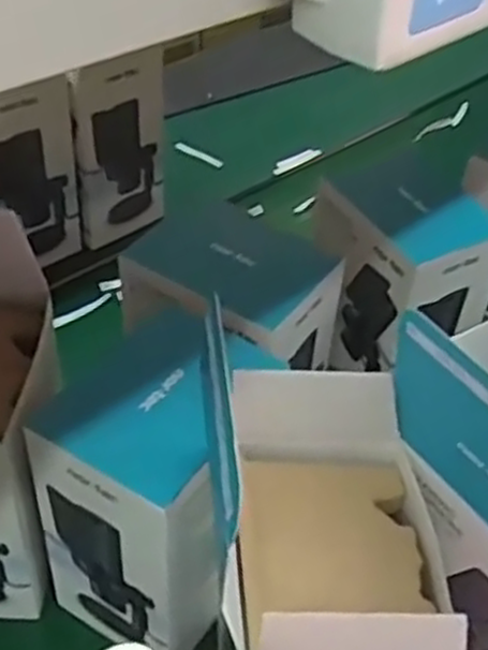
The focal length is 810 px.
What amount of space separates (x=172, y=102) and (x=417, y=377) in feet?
2.019

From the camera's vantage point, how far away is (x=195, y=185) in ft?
3.856

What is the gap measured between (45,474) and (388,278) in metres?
0.335

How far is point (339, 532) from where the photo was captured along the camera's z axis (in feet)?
1.617

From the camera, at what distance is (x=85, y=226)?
3.201 ft

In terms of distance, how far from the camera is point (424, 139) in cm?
124.5

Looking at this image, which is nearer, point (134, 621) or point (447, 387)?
point (447, 387)

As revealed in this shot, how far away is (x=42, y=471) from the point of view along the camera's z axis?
54.6 centimetres

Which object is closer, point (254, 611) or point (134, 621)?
point (254, 611)

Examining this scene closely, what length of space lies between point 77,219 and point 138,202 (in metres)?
0.084

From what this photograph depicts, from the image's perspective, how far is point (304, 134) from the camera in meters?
1.168

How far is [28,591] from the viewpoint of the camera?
0.644m

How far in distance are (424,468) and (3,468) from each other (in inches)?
10.71

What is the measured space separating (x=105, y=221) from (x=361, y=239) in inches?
14.77

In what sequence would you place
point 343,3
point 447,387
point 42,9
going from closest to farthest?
point 42,9
point 343,3
point 447,387

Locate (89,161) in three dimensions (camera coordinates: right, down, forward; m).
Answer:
(-0.173, -0.185, 0.917)

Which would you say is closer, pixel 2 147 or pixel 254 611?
pixel 254 611

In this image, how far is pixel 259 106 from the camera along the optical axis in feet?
3.716

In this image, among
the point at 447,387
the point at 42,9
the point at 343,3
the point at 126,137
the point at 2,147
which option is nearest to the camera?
the point at 42,9

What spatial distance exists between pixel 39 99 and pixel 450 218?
433 millimetres

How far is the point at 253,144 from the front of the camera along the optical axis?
3.787 ft

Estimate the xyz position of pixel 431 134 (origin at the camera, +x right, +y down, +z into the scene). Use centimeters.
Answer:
(29.3, -29.8, 124.4)

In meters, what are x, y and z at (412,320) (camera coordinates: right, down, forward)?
(0.088, -0.003, 0.419)
